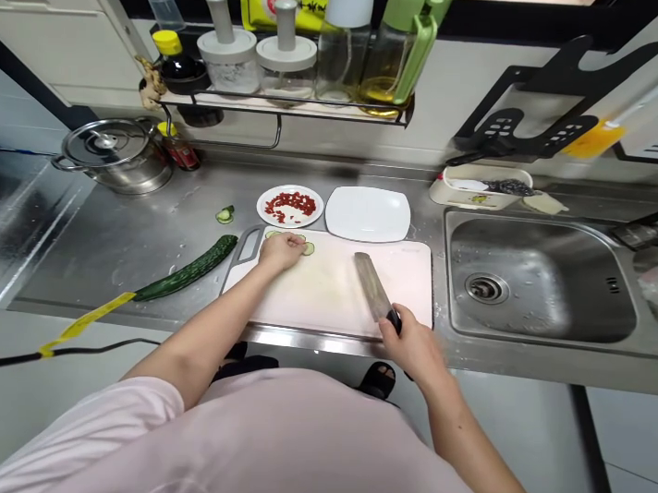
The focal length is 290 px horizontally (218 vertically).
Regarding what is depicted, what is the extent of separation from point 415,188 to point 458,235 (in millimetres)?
243

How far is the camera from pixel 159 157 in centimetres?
60.9

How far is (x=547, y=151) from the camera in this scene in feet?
1.846

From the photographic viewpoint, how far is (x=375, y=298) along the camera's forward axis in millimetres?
508

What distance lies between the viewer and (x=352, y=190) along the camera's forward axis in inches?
25.62

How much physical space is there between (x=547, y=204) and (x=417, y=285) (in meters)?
0.422

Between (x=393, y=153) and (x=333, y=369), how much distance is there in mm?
1124

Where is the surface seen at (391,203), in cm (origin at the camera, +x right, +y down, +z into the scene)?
(13.1, -12.3, 64.5)

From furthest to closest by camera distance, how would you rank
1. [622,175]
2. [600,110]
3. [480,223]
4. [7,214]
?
[480,223] > [622,175] > [7,214] > [600,110]

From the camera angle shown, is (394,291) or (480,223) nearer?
(394,291)

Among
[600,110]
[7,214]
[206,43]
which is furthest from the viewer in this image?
[7,214]

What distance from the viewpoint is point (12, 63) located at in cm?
44.2

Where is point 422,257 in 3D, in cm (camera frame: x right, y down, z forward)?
(18.7, 2.9, 61.9)

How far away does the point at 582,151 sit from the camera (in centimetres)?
57.2

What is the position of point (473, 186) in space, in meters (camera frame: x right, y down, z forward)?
(0.291, -0.162, 0.629)

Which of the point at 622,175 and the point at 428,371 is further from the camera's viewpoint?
the point at 622,175

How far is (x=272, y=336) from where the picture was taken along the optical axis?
54.3cm

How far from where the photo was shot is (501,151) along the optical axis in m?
0.547

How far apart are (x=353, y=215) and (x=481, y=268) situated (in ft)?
1.510

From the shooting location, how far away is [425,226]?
2.210 ft

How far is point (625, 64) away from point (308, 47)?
1.354 ft

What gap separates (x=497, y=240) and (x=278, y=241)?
674mm
